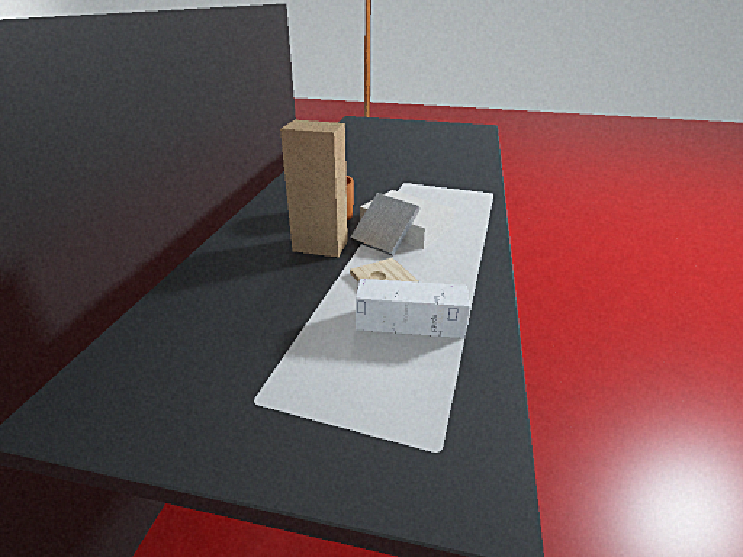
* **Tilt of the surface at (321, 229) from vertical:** 0°
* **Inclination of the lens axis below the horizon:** 33°
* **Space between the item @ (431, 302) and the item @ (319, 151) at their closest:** 5.7in
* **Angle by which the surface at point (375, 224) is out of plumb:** 53°
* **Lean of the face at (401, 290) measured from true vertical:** 90°
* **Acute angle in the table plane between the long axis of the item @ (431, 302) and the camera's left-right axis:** 6°
